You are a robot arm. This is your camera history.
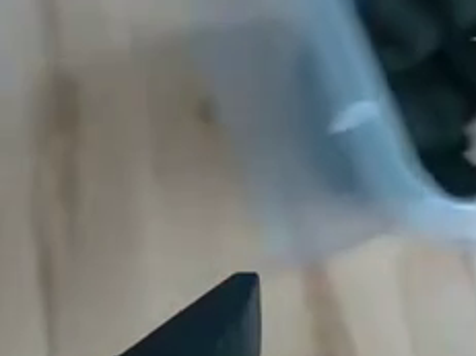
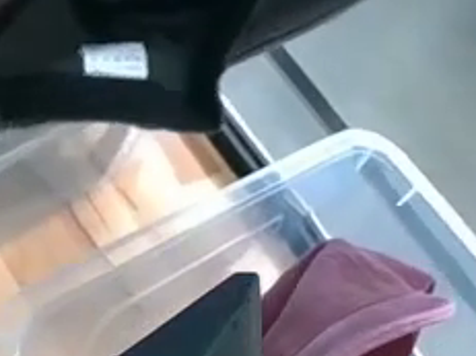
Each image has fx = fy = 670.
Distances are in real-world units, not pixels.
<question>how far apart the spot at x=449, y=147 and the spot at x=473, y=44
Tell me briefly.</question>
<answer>Straight line: 64 cm.</answer>
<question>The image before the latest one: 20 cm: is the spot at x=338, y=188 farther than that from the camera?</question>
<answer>Yes.</answer>
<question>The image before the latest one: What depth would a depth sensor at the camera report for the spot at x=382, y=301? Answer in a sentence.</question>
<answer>Its depth is about 35 cm.</answer>
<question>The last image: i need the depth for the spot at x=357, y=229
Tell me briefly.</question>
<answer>About 42 cm.</answer>
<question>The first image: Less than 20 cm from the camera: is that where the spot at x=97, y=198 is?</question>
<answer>No.</answer>
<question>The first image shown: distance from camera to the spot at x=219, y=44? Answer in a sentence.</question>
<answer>Its depth is about 37 cm.</answer>
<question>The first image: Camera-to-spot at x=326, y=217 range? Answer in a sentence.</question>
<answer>It's 36 cm away.</answer>
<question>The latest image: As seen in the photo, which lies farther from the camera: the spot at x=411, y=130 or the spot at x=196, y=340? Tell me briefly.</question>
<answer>Probably the spot at x=411, y=130.</answer>
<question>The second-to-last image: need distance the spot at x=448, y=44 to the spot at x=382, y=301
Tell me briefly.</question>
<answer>14 cm</answer>
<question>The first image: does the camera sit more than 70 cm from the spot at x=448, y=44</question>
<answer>No.</answer>
